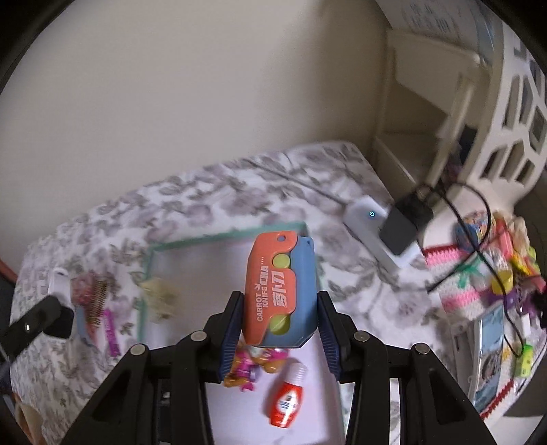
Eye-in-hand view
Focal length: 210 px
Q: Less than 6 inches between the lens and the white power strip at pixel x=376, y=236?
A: No
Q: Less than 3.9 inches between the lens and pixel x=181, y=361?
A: Yes
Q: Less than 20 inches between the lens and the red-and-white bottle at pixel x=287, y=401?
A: Yes
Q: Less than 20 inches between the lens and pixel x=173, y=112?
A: Yes
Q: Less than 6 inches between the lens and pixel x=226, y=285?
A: No
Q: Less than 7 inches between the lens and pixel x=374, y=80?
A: No
